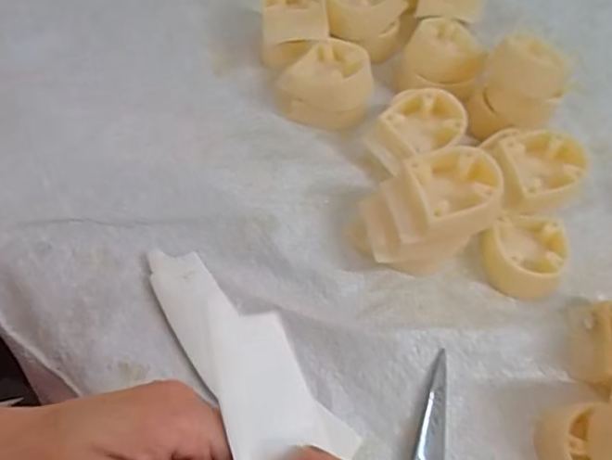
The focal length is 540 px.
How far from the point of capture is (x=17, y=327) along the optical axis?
31.2 centimetres

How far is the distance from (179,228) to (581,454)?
249 mm

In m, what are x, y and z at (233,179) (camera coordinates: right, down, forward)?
(-0.046, -0.032, 0.344)

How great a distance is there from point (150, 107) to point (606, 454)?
1.094 ft

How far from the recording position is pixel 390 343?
304 millimetres

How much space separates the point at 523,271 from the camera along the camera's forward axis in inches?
12.63

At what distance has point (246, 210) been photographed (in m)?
0.338

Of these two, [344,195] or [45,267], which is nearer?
[45,267]

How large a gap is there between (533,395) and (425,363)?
6.1cm

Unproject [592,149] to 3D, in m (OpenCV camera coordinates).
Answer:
(0.210, -0.059, 0.398)

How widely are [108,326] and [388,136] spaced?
0.212 metres

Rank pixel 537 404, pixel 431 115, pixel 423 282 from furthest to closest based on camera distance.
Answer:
pixel 431 115
pixel 423 282
pixel 537 404

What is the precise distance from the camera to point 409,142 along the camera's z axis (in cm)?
36.9

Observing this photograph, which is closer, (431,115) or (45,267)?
(45,267)

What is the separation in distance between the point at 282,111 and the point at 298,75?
0.089ft

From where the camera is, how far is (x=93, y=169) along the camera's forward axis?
34.0cm

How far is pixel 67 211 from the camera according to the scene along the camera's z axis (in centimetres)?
32.9

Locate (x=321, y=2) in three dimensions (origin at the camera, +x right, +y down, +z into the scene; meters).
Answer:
(0.011, -0.160, 0.383)

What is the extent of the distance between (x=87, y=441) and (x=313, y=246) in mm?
193

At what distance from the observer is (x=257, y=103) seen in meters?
0.392

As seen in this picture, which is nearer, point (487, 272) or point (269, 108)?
point (487, 272)

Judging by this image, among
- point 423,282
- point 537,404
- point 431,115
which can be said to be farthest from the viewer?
point 431,115

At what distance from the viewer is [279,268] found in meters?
0.328
